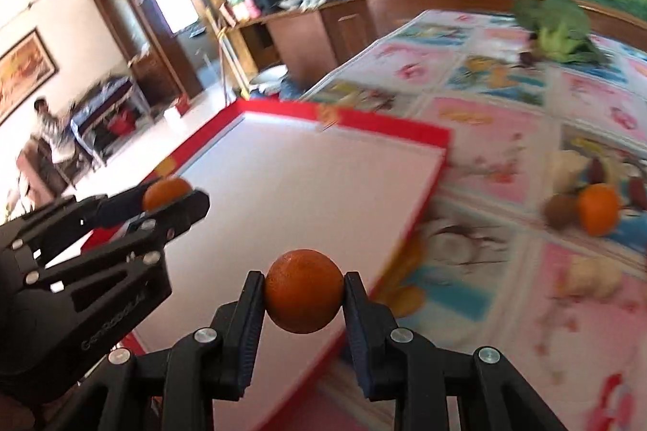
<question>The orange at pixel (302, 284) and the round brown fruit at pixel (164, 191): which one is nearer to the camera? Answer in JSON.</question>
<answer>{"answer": "orange"}</answer>
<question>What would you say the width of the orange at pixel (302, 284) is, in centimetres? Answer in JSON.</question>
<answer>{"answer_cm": 2.9}</answer>
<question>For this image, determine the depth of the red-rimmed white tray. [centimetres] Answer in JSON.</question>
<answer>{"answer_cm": 21.3}</answer>
